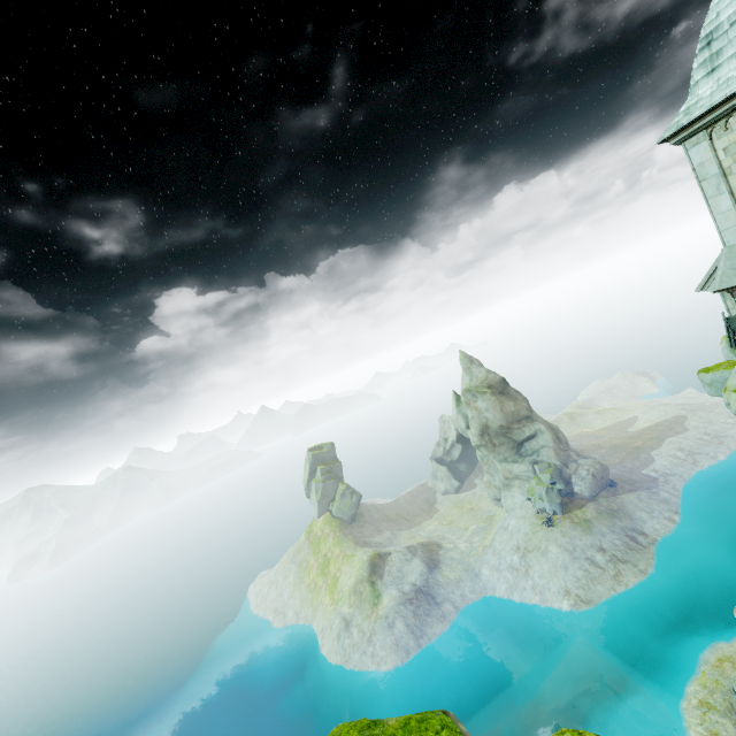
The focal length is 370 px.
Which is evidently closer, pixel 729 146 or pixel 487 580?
pixel 729 146

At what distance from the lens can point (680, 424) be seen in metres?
74.4

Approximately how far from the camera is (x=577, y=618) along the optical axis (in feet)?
151

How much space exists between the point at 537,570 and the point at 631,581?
434 inches

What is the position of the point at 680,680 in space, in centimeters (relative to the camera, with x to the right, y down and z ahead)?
(2991, 2991, 3525)

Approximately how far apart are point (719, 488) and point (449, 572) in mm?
45341

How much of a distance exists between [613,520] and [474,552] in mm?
21560

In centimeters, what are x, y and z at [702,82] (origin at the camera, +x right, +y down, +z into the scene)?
(1233, -1055, 1359)

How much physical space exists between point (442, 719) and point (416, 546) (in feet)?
229

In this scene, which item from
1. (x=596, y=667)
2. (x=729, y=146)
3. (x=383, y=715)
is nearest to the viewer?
(x=729, y=146)

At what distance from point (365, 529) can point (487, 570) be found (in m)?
27.5

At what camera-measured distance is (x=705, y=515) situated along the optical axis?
2132 inches

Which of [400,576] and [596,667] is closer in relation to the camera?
[596,667]

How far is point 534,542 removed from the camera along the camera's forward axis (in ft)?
179

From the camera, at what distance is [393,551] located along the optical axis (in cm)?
6425

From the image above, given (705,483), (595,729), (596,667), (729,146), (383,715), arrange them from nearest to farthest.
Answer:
(729,146) → (595,729) → (596,667) → (383,715) → (705,483)

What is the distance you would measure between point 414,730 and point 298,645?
7867cm

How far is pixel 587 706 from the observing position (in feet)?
129

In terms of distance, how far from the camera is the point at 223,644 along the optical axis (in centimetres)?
7394

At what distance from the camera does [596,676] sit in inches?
1638

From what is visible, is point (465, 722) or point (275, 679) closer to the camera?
point (465, 722)

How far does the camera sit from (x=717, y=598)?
144 ft

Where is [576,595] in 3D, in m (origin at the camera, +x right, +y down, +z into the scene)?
(26.99, 29.37, 47.59)
